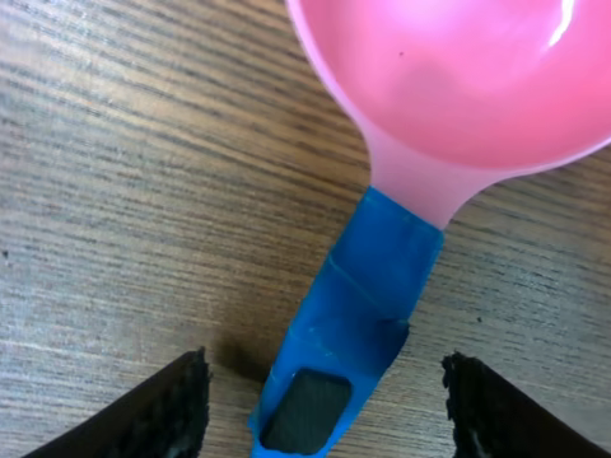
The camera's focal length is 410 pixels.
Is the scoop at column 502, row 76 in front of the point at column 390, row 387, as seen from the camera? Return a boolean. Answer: true
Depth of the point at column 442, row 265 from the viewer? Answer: 0.106 meters
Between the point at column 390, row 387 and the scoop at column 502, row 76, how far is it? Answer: 0.085 meters
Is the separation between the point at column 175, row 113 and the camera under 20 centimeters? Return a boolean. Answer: true
